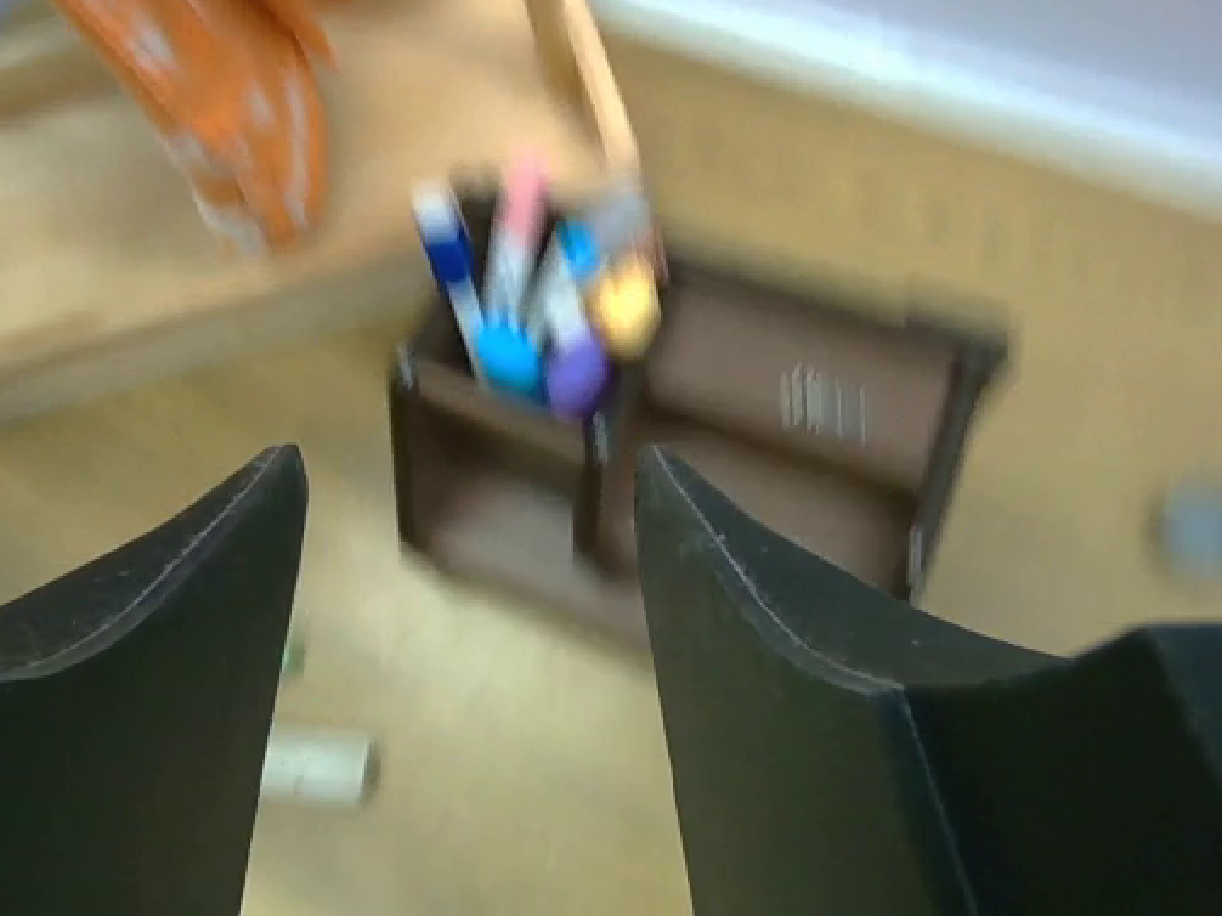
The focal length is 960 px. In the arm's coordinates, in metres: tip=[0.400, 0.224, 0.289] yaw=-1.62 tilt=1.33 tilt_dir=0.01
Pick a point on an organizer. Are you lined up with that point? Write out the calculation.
Organizer: pixel (824, 409)
Where the gripper would land if lowered straight down: (653, 678)
Offset right in the image: about 0.073 m
Offset up in the image: about 0.067 m
Image right, in the arm's axes = (cos(yaw), sin(yaw)) = (cos(-1.62), sin(-1.62)) = (-0.049, -0.999)
Image up, in the arm's axes = (-sin(yaw), cos(yaw)) = (0.999, -0.049)
Move = offset right * image right + offset up * image up = 0.073 * (-0.049, -0.999) + 0.067 * (0.999, -0.049) = (0.063, -0.076) m
Goal = tip + move = (0.400, 0.224) + (0.063, -0.076) = (0.463, 0.148) m
Length of the move = sqrt(0.063^2 + (-0.076)^2) = 0.099 m
Lined up (within 0.02 m)? 0.099 >= 0.02, so no
